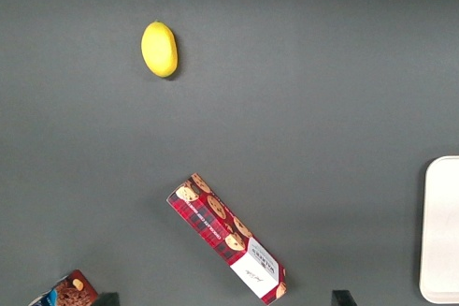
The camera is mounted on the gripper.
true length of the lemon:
8.5 cm
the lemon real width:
5.5 cm
